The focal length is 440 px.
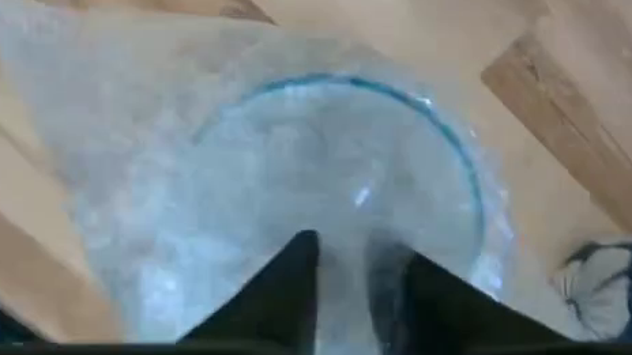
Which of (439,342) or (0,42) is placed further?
(0,42)

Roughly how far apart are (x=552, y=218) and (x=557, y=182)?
19 millimetres

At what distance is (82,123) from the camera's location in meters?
0.208

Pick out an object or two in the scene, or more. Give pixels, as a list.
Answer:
- mug (346, 162)

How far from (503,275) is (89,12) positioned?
24.3 centimetres

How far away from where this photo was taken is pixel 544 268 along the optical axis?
0.237 metres

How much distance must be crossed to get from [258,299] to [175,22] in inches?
6.78

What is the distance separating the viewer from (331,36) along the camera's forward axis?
204 millimetres

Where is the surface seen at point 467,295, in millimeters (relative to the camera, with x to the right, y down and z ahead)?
(24, 19, 71)

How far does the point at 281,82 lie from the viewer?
19.2 cm

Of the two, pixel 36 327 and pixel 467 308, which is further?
pixel 36 327

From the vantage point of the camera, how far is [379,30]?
0.203 m

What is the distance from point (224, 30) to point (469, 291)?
169 millimetres

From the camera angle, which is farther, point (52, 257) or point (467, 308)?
point (52, 257)

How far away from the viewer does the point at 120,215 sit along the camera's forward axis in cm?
21.3

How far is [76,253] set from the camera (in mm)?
241

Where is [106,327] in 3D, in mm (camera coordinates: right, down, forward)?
(-122, 88, 255)

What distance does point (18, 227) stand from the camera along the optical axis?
9.33 inches
